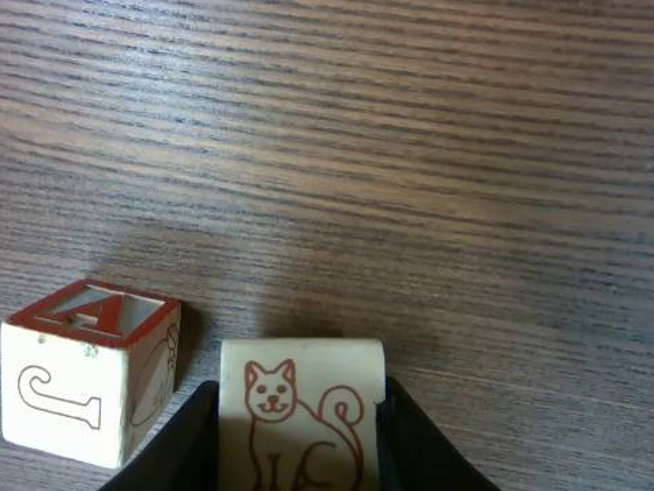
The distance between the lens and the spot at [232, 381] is 3 inches.
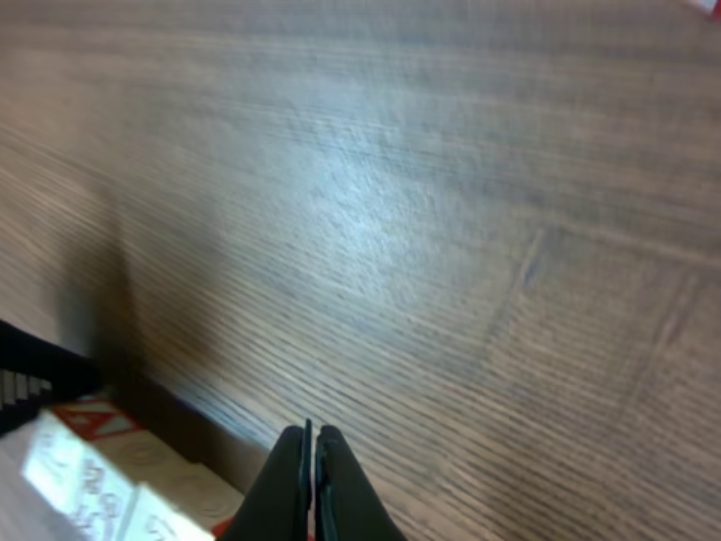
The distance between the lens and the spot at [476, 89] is 6 inches.
